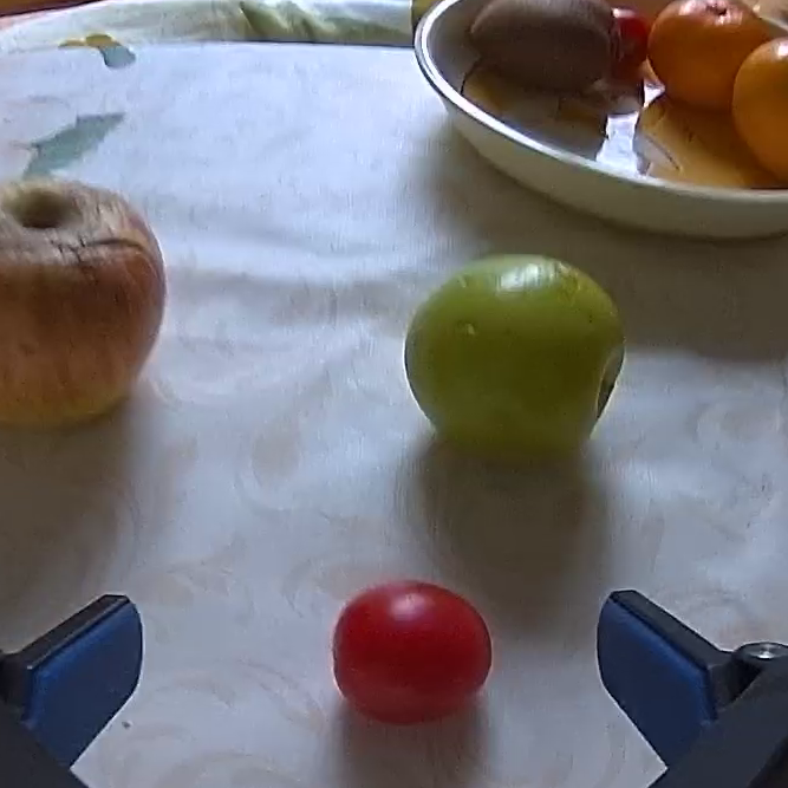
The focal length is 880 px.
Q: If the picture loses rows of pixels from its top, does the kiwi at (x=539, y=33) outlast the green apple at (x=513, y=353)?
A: no
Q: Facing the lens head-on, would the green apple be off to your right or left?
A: left
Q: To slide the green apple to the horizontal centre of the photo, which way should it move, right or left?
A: left
